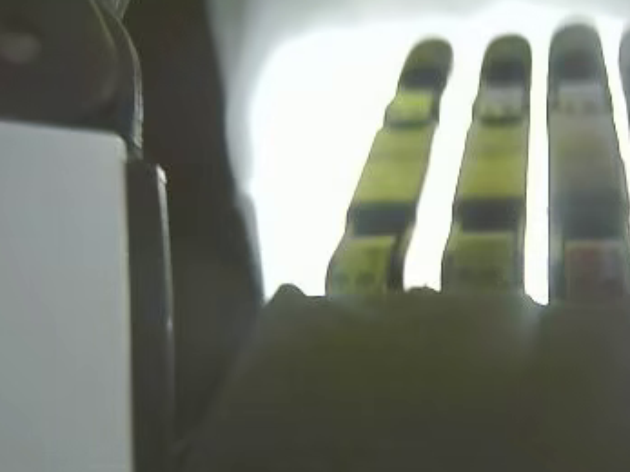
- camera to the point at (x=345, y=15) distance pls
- The depth of the point at (x=345, y=15) is 45.2cm.
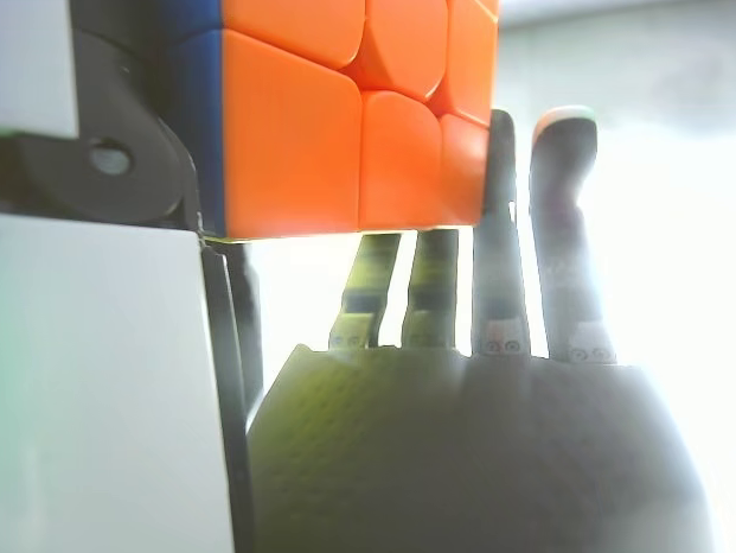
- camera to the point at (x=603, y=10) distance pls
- The depth of the point at (x=603, y=10) is 31.8cm.
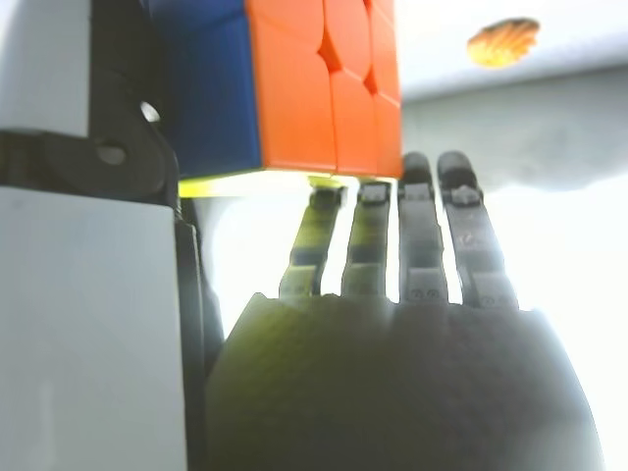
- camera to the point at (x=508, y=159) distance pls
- The depth of the point at (x=508, y=159) is 34.2cm.
